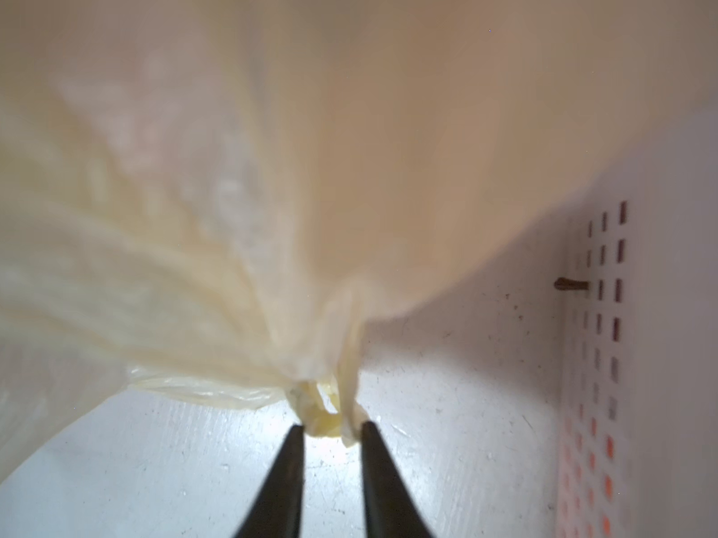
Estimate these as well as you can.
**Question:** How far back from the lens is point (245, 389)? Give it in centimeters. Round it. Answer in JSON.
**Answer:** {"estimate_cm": 16}

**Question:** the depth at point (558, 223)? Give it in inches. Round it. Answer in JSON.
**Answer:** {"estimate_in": 6}

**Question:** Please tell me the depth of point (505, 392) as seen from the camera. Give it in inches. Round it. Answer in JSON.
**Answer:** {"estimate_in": 6}

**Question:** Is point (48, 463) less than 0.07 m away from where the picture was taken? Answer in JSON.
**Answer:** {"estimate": false}

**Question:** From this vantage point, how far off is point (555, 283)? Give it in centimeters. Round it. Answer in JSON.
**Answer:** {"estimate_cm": 15}

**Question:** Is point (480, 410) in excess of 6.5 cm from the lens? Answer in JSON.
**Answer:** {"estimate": true}

